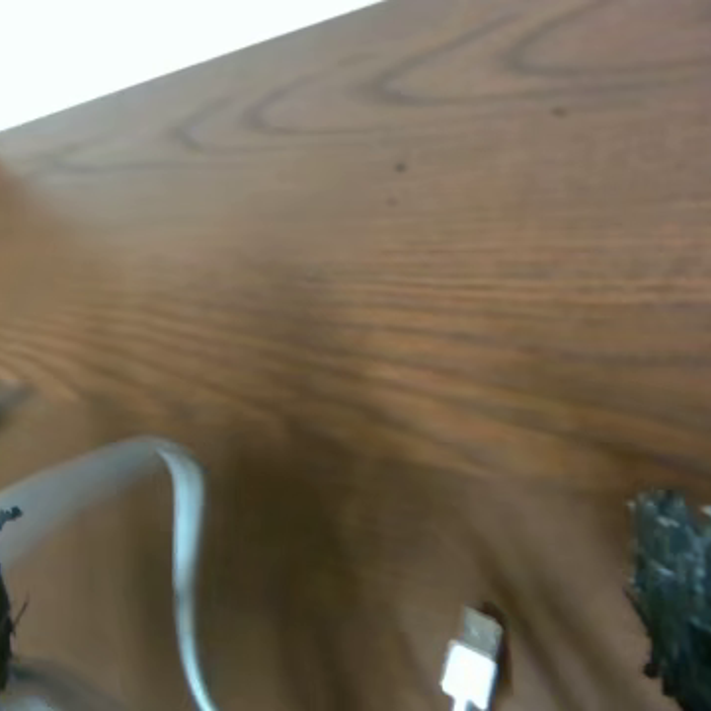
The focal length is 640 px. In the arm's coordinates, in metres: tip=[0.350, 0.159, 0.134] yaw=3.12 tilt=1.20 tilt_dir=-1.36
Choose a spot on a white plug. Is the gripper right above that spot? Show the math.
White plug: pixel (471, 662)
Where the gripper would land: below the picture
Offset right in the picture ≈ -0.016 m
Offset up in the picture ≈ 0.022 m
Picture right, in the arm's axes = (cos(yaw), sin(yaw)) = (cos(3.12), sin(3.12)) = (-1.000, 0.022)
Picture up, in the arm's axes = (-sin(yaw), cos(yaw)) = (-0.022, -1.000)
Move = offset right × picture right + offset up × picture up = -0.016 × (-1.000, 0.022) + 0.022 × (-0.022, -1.000) = (0.016, -0.022) m
Goal = tip + move = (0.350, 0.159) + (0.016, -0.022) = (0.366, 0.137) m
Distance to move = √(0.016² + (-0.022)²) = 0.027 m
Lined up (within 0.02 m)? 0.027 ≥ 0.02, so no
